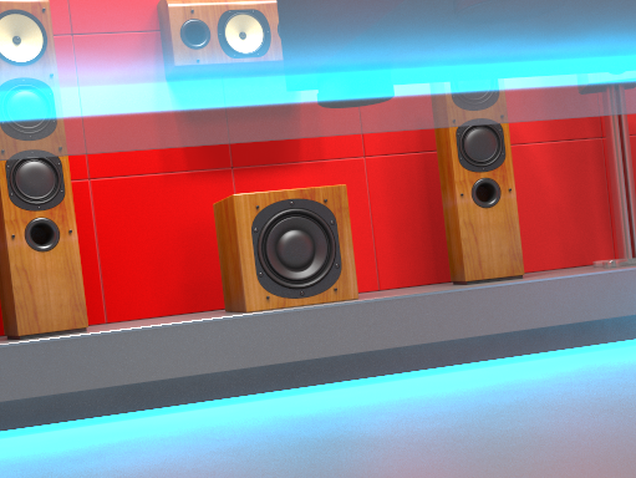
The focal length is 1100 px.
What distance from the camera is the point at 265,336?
317 centimetres

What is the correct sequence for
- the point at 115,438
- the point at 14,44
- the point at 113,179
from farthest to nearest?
the point at 113,179, the point at 115,438, the point at 14,44

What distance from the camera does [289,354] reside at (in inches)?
125

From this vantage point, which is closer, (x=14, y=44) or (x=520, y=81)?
(x=14, y=44)

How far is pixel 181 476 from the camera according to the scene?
2078 mm

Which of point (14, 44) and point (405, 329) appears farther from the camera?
point (405, 329)

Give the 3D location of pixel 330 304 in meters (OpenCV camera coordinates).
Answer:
(0.04, 0.19, 3.23)

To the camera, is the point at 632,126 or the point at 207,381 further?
the point at 632,126

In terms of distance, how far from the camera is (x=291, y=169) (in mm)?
4038

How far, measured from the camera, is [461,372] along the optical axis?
130 inches

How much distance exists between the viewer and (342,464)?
199 cm

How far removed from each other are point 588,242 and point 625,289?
0.87 meters

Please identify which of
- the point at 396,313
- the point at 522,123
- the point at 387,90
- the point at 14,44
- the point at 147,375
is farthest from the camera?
the point at 522,123

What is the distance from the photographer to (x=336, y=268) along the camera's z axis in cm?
364

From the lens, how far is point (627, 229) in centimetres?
382

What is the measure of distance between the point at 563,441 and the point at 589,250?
2.47m

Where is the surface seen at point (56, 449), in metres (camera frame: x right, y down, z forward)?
(-0.62, 0.50, 2.64)

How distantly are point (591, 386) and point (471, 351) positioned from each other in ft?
2.99

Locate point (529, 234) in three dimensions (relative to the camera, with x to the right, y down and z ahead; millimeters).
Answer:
(824, -17, 4273)

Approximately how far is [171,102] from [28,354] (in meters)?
2.43

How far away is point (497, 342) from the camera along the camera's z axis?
3577mm

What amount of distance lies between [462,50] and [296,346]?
2.61 meters

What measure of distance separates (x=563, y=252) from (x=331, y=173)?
3.23 ft
